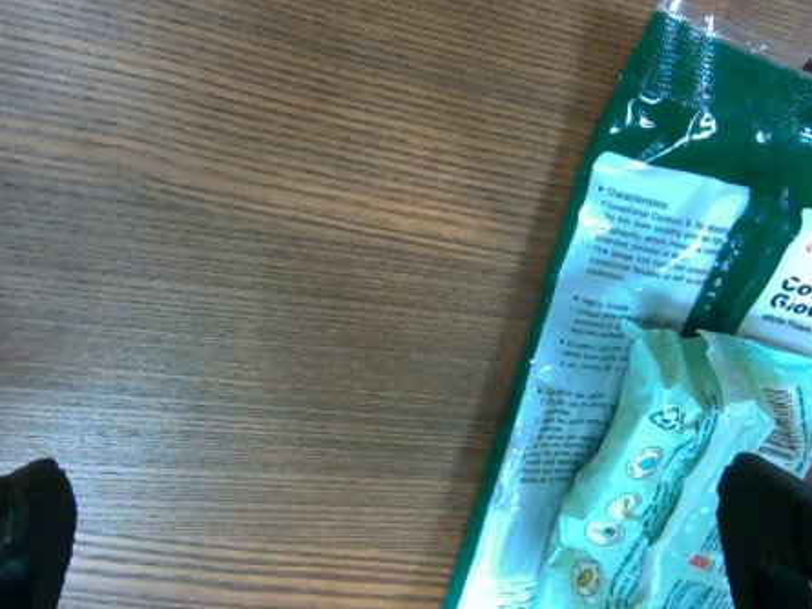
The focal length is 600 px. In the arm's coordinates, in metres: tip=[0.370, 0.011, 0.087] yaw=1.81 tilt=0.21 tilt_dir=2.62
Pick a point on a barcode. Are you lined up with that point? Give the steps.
Barcode: pixel (780, 445)
Where the gripper would land: (363, 294)
Offset right in the image ≈ 0.128 m
Offset up in the image ≈ -0.042 m
Image right, in the arm's axes = (cos(yaw), sin(yaw)) = (cos(1.81), sin(1.81)) = (-0.237, 0.972)
Image up, in the arm's axes = (-sin(yaw), cos(yaw)) = (-0.972, -0.237)
Move = offset right × image right + offset up × image up = 0.128 × (-0.237, 0.972) + (-0.042) × (-0.972, -0.237) = (0.010, 0.134) m
Goal = tip + move = (0.370, 0.011) + (0.010, 0.134) = (0.380, 0.145) m
Distance to move = √(0.010² + 0.134²) = 0.134 m
Lined up (within 0.02 m)? 0.134 ≥ 0.02, so no
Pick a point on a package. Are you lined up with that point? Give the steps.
Package: pixel (770, 192)
Where the gripper would land: (363, 294)
Offset right in the image ≈ 0.127 m
Offset up in the image ≈ 0.033 m
Image right, in the arm's axes = (cos(yaw), sin(yaw)) = (cos(1.81), sin(1.81)) = (-0.237, 0.972)
Image up, in the arm's axes = (-sin(yaw), cos(yaw)) = (-0.972, -0.237)
Move = offset right × image right + offset up × image up = 0.127 × (-0.237, 0.972) + 0.033 × (-0.972, -0.237) = (-0.062, 0.116) m
Goal = tip + move = (0.370, 0.011) + (-0.062, 0.116) = (0.308, 0.127) m
Distance to move = √((-0.062)² + 0.116²) = 0.132 m
Lined up (within 0.02 m)? 0.132 ≥ 0.02, so no
